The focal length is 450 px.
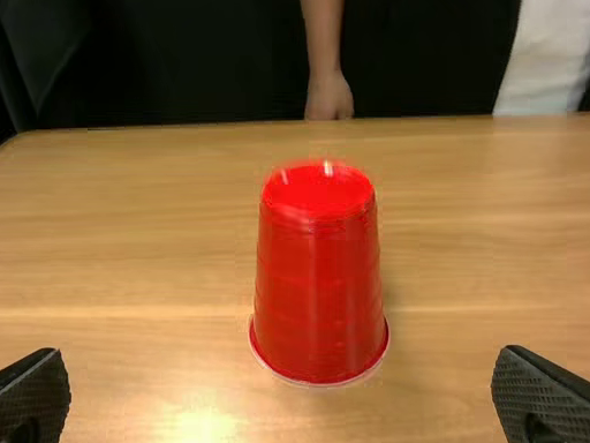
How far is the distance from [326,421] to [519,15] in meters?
0.571

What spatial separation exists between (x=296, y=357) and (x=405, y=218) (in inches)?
7.95

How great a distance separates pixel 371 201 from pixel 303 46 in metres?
0.439

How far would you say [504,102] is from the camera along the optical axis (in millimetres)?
648

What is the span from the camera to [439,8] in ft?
1.925

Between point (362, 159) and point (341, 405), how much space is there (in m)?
0.316

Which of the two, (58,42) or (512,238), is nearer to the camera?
(512,238)

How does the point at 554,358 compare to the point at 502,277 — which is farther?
the point at 502,277

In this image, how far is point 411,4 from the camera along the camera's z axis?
0.587 metres

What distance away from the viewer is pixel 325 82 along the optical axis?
0.648 meters

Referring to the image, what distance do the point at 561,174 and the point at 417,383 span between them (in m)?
0.324

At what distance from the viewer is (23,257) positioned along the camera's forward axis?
0.385m

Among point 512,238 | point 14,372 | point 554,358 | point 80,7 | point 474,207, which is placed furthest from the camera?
point 80,7

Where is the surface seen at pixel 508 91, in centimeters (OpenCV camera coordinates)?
(29.9, -18.2, 64.0)

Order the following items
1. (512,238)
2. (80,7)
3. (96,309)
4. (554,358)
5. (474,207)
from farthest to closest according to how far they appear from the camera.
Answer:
(80,7)
(474,207)
(512,238)
(96,309)
(554,358)

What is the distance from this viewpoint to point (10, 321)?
1.058 ft

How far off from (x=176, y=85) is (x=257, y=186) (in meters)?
0.268

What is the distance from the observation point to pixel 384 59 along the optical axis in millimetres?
626

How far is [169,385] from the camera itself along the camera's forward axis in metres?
0.276

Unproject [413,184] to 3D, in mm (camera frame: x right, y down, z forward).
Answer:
(122, -39, 471)

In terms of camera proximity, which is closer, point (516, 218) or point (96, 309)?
point (96, 309)

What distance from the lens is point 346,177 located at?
0.845ft

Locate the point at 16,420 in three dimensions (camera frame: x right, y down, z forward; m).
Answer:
(-0.041, 0.029, 0.064)
